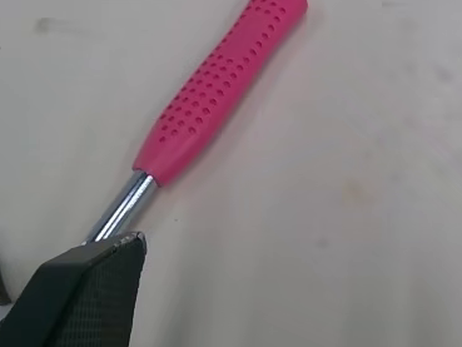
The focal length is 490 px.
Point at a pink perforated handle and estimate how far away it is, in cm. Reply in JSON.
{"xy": [207, 98], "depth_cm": 18.2}
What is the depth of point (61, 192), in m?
0.178
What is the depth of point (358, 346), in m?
0.147
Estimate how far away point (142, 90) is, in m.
0.194
